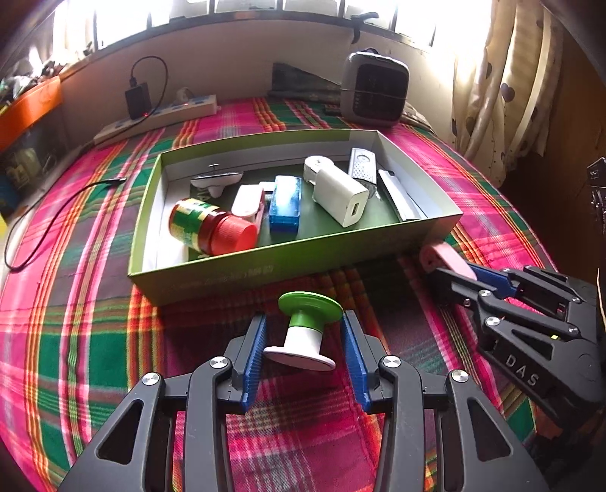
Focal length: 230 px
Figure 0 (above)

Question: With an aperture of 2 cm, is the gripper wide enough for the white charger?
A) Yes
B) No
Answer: B

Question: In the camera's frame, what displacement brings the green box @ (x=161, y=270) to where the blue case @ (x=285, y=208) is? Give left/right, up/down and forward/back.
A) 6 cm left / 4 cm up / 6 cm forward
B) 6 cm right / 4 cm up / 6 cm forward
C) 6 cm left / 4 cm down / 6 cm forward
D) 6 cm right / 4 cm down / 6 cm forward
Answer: B

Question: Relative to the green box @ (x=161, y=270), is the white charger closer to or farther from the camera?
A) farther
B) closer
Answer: A

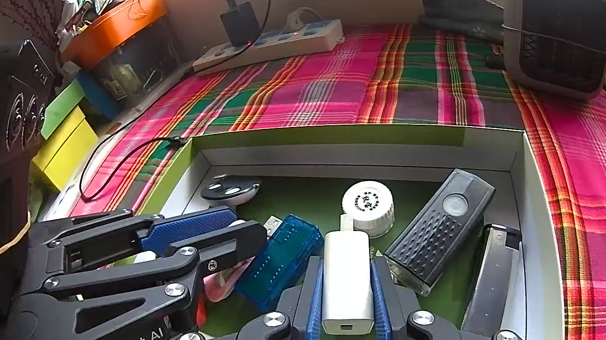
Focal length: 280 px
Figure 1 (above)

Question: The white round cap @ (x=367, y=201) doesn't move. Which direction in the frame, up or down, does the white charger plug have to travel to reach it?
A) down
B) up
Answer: B

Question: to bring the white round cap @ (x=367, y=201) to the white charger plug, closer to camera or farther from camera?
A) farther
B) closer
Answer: B

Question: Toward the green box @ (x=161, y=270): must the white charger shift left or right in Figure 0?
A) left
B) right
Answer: A

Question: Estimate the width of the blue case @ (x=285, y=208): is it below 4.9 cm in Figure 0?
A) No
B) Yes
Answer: B

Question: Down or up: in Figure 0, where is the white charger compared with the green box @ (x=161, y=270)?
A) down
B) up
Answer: B

